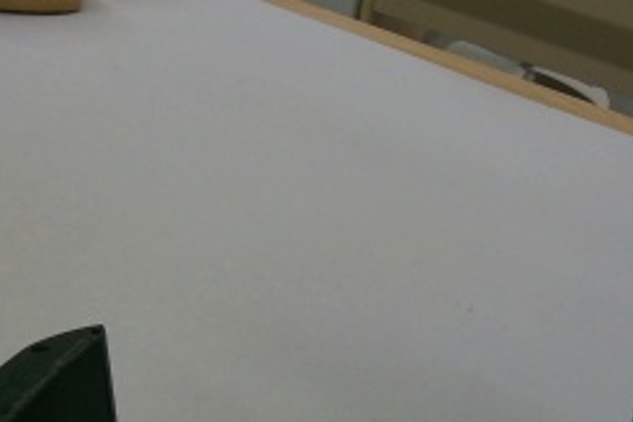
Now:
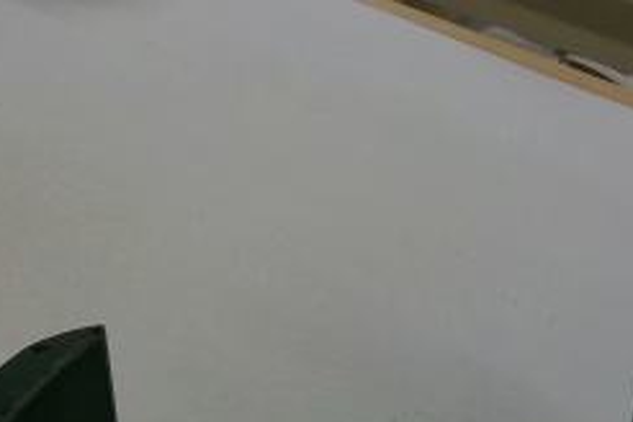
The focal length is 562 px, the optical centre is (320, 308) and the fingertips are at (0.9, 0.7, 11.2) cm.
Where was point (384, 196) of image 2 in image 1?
[350, 212]
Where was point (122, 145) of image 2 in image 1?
[84, 166]
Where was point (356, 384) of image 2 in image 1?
[320, 395]
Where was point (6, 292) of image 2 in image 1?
out of view
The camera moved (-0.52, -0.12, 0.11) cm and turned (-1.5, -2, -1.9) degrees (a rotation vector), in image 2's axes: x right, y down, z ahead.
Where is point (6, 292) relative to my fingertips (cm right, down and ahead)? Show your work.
Match in image 1: out of view, so can't triangulate
Estimated depth ≈ 18.0 cm
Right of the camera = (x − centre x) × depth / focal length = (6 − 320) × 18.0 / 562 = -10.1 cm
Down from the camera = (y − centre y) × depth / focal length = (292 − 308) × 18.0 / 562 = -0.5 cm
From the fingertips = (right, down, depth) − fingertips = (-10.1, -0.5, 18.0) − (0.9, 0.7, 11.2) = (-11.0, -1.2, 6.8) cm
Between the fingers? no
